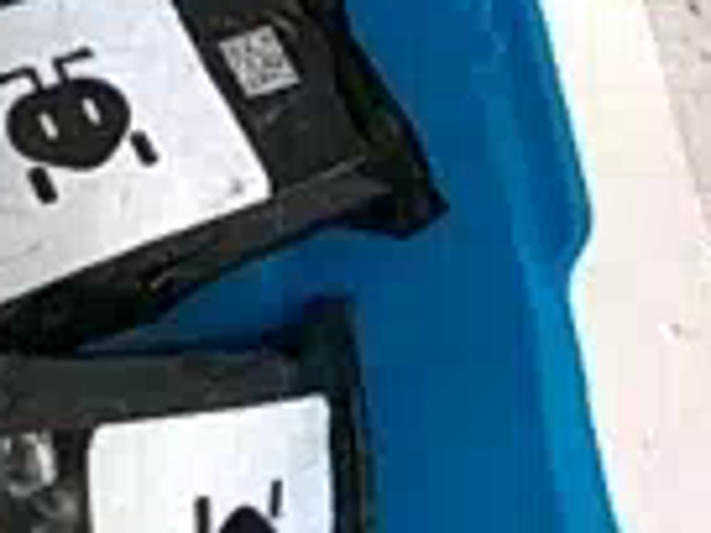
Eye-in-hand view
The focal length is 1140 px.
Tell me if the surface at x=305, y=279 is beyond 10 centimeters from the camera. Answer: Yes.
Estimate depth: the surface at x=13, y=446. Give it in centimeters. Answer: It's about 17.1 centimeters away.
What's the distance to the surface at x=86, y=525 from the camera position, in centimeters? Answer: I'd say 17.9 centimeters.
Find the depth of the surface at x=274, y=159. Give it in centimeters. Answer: Looks like 22.6 centimeters.
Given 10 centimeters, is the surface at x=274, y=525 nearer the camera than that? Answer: No.
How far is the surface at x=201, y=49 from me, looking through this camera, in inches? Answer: Roughly 8.8 inches.
